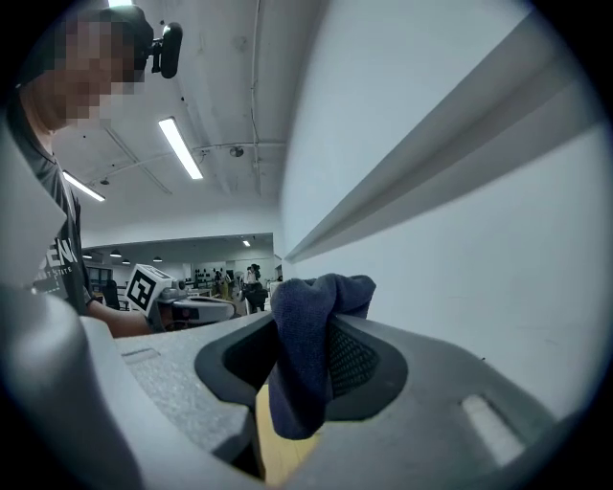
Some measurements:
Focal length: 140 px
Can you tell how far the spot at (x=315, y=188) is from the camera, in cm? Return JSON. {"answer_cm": 91.7}
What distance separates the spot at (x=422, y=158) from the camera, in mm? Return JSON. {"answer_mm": 346}
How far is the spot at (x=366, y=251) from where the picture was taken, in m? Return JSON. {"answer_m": 0.729}
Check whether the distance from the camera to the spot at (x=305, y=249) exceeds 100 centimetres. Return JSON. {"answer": true}
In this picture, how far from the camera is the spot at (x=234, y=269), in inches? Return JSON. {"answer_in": 180.8}
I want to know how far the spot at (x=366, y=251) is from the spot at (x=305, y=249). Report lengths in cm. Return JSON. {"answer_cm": 119.7}
